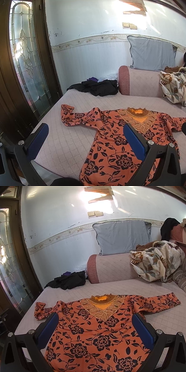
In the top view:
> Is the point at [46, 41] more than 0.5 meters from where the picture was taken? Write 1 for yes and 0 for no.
1
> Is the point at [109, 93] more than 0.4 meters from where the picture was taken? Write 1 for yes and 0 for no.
1
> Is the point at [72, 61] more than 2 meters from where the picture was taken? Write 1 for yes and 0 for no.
0
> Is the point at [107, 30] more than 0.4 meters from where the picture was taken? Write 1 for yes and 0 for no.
1
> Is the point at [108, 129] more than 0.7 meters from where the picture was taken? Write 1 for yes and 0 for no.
0
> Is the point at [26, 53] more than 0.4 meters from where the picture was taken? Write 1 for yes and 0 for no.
1
